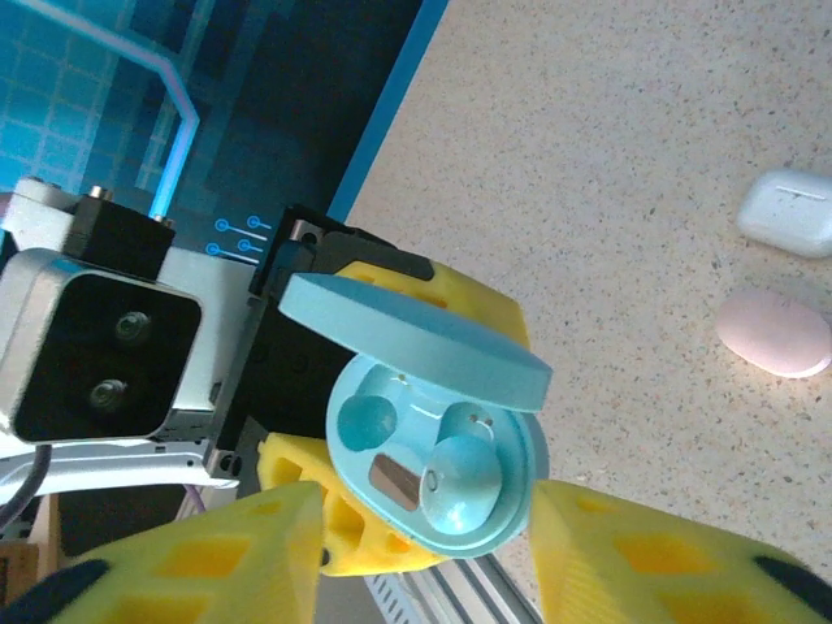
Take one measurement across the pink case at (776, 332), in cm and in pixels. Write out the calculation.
Real span ≈ 4.2 cm
Edges: (759, 367), (793, 299)
Apparent span = √((793 − 759)² + (367 − 299)²) = 76 px
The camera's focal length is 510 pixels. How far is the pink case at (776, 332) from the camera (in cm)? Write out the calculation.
Distance = focal length × real span ÷ apparent span = 510 × 4.2 ÷ 76 = 28.2 cm
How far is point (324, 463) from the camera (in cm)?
13.5
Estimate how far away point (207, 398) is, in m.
0.173
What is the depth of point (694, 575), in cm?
5.9
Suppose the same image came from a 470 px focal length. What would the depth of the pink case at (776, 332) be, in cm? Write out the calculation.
Distance = focal length × real span ÷ apparent span = 470 × 4.2 ÷ 76 = 26.0 cm
